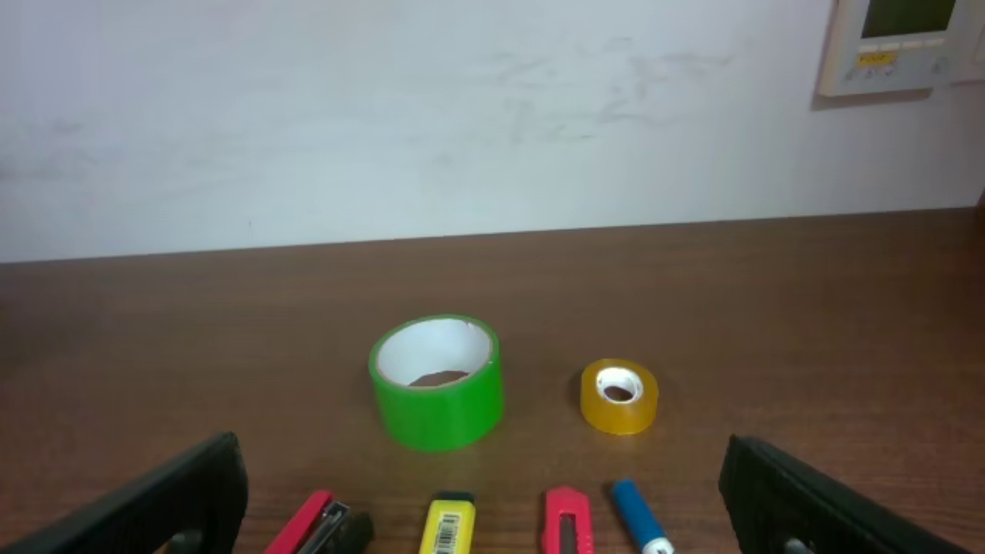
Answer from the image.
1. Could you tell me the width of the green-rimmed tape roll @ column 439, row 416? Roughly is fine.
Something like 8cm.
